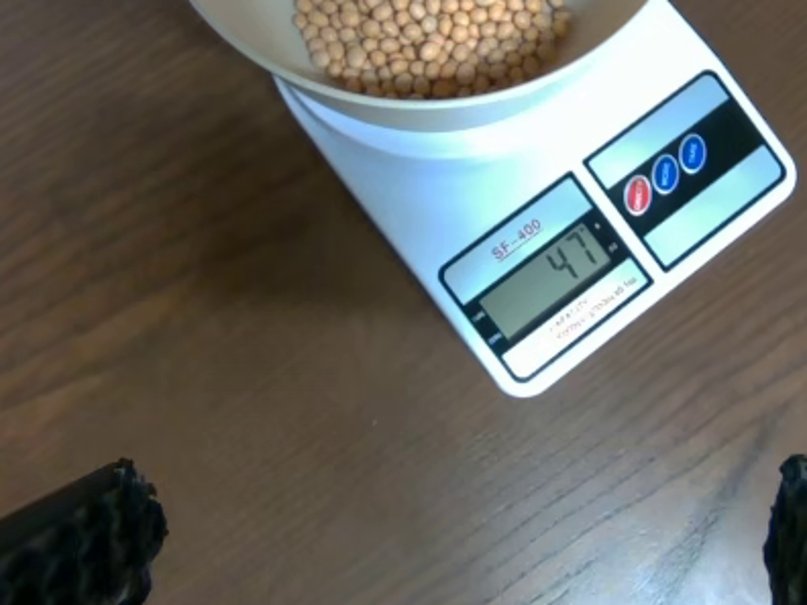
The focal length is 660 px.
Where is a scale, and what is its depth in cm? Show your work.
Position in the image: (571, 204)
Edges: (396, 248), (688, 27)
Apparent span = √((688 − 396)² + (248 − 27)²) = 366 px
Actual span ≈ 15.1 cm
Distance = focal length × actual span / apparent span = 660 × 15.1 / 366 = 27.2 cm
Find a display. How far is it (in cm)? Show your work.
Position in the image: (571, 263)
Edges: (493, 319), (598, 241)
Apparent span = √((598 − 493)² + (319 − 241)²) = 131 px
Actual span ≈ 5.1 cm
Distance = focal length × actual span / apparent span = 660 × 5.1 / 131 = 25.7 cm
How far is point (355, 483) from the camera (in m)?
0.260
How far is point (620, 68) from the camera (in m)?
0.268
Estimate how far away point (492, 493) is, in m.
0.260
